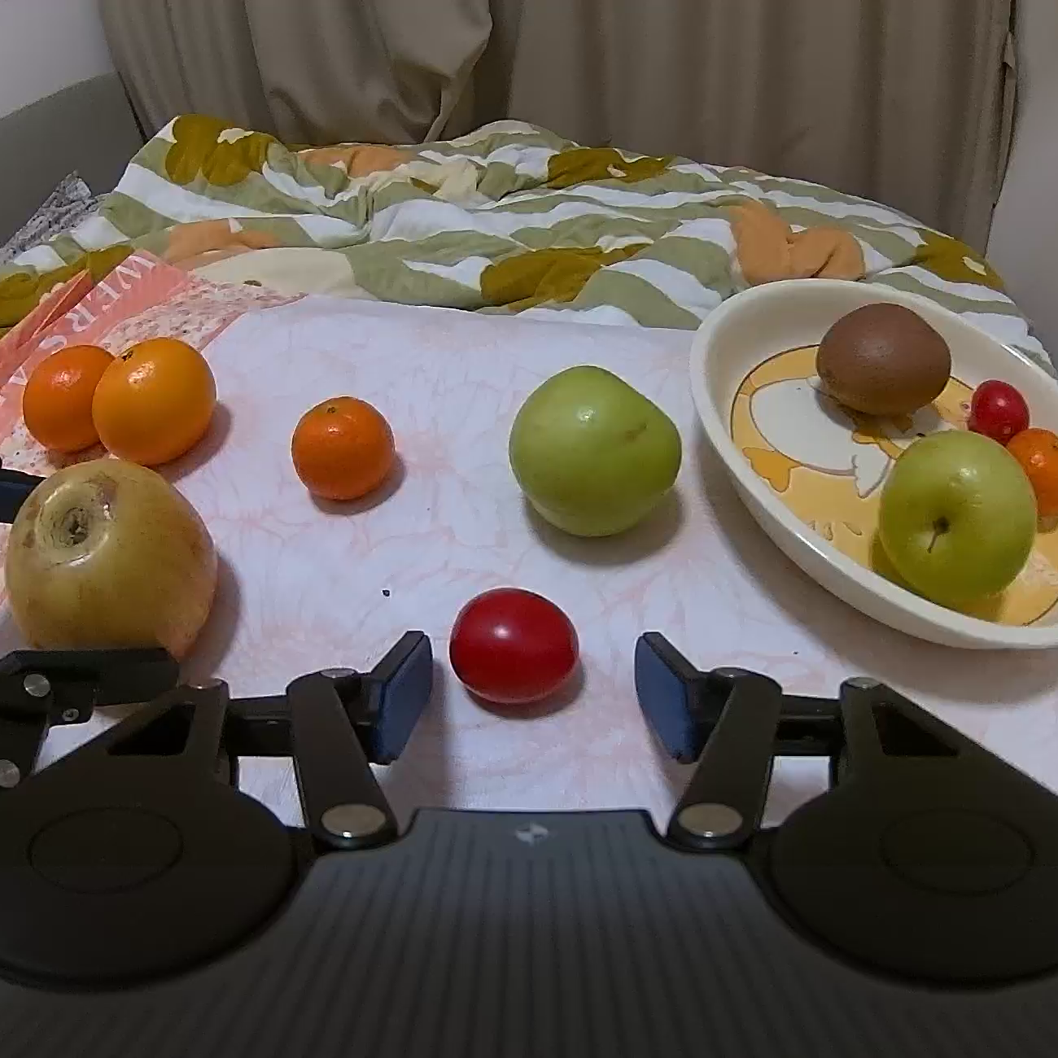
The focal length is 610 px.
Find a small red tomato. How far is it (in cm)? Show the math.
Position in the image: (513, 645)
Opposite edges: (448, 647), (579, 647)
Span in pixels = 579 - 448 = 131 px
Physical span ~ 3.1 cm
Distance = focal length * physical span / span in pixels = 610 * 3.1 / 131 = 14.4 cm
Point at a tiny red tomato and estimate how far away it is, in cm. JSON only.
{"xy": [999, 409], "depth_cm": 20.4}
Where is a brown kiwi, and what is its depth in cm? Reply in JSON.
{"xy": [883, 359], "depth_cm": 20.9}
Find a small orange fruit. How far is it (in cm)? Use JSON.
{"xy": [1042, 469], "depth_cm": 17.1}
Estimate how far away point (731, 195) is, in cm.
83.8
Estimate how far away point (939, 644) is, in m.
0.16
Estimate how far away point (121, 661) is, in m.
0.13
